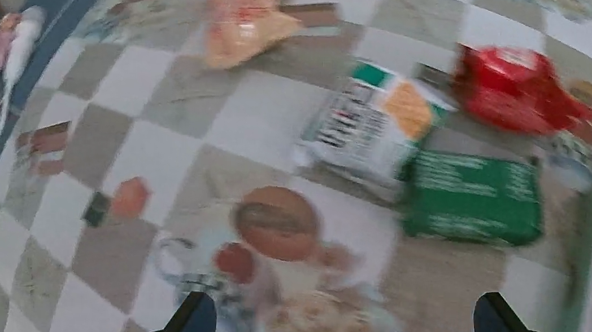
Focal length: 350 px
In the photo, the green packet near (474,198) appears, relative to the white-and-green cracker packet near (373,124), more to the right.
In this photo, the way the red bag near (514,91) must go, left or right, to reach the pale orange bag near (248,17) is left.
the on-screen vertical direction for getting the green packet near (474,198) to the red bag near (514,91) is up
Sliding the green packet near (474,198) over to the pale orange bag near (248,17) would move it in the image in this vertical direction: up.
